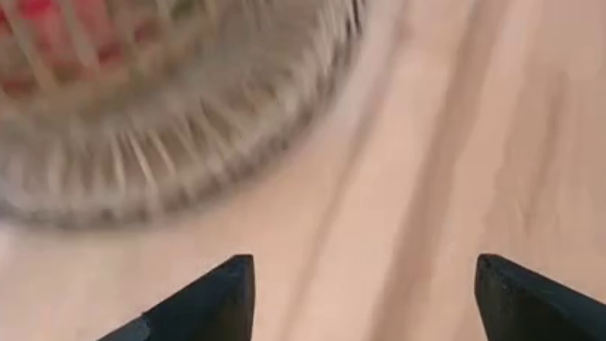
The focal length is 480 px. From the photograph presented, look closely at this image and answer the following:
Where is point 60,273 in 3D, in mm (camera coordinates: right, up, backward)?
(-152, -65, -301)

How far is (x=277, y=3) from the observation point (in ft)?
1.205

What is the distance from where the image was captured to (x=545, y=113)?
1.046 feet

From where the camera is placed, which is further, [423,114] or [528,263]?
[423,114]

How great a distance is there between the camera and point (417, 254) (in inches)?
11.33

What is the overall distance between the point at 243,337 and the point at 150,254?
223 mm

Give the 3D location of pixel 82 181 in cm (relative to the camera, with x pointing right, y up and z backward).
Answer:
(-14.5, -0.8, -31.8)

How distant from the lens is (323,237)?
29.7cm

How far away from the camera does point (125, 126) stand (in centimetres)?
31.2

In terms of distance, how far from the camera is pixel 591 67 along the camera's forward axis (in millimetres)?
330

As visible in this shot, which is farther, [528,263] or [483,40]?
[483,40]

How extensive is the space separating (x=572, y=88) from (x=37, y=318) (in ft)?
1.238

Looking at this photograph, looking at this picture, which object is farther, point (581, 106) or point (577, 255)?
point (581, 106)

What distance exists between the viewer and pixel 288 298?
28.3cm

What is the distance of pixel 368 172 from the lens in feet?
1.023

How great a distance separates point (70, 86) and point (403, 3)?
24.0 centimetres

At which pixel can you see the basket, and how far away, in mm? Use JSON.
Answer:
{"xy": [105, 58], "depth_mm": 247}

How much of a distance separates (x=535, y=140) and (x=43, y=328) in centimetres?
33.1
